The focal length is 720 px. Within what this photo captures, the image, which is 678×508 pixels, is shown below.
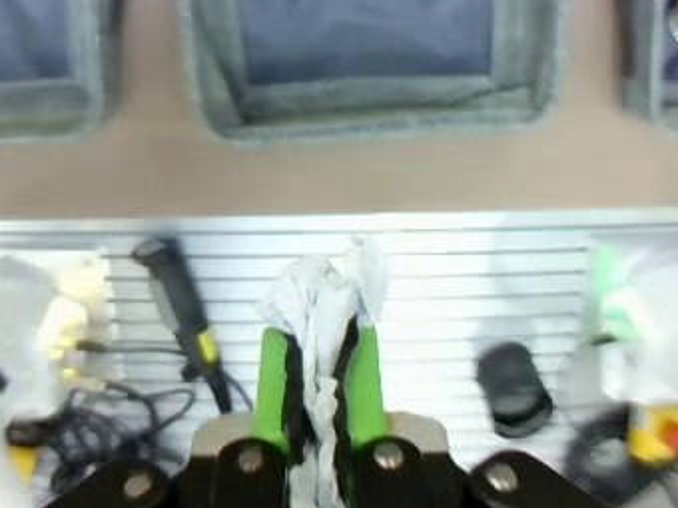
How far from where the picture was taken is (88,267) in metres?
0.82

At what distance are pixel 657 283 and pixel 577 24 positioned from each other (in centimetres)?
37.1

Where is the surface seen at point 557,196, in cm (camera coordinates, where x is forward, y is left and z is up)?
(66.1, -20.6, 5.2)

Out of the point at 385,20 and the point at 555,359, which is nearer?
the point at 385,20

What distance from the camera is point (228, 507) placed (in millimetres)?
102

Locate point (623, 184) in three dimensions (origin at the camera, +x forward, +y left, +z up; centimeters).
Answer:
(65.9, -27.4, 6.3)

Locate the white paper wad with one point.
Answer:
(322, 291)

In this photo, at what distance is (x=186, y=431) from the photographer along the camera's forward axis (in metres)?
0.94

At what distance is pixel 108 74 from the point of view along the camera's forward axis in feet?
1.76

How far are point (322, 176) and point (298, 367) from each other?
0.51 meters

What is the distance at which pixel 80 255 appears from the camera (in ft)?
2.66

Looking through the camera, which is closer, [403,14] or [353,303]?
[353,303]

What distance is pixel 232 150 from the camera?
625 mm

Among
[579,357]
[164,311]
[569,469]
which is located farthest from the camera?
[569,469]

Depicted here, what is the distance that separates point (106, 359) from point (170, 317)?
0.366 ft

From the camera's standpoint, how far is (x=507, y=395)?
863 millimetres

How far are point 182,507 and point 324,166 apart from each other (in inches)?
21.39

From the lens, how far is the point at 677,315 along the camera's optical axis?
2.496ft
